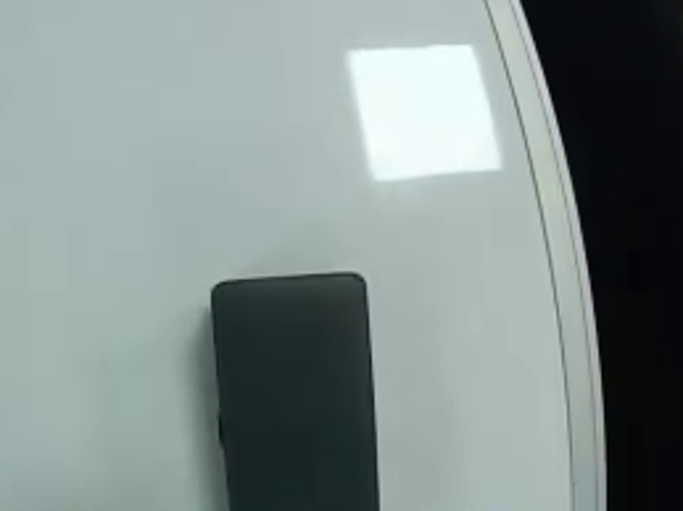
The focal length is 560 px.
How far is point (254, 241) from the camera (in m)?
0.202
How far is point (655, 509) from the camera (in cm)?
20.2
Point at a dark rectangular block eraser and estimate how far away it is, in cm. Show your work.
Position in the image: (294, 335)
Opposite edges: (226, 449), (376, 439)
Apparent size = √((376 - 226)² + (449 - 439)²) = 150 px
Actual size ≈ 4.5 cm
Depth = focal length × actual size / apparent size = 560 × 4.5 / 150 = 16.8 cm
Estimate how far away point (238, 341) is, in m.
0.164
